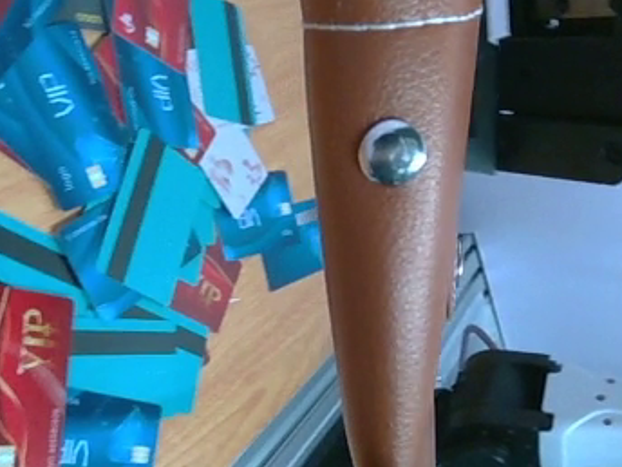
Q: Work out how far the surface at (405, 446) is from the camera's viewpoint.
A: It's about 82 mm away.
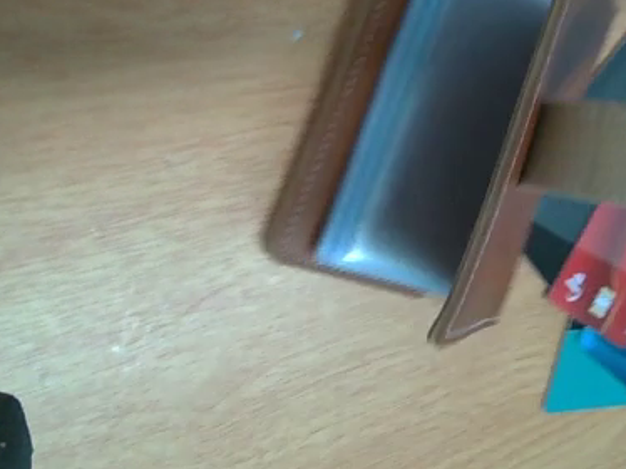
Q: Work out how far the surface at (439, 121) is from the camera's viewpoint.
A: It's about 179 mm away.
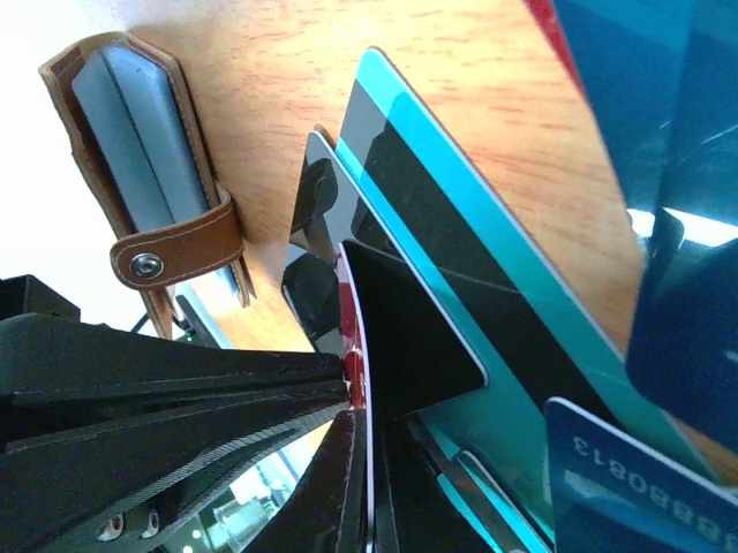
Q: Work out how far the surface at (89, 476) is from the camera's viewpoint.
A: It's about 90 mm away.
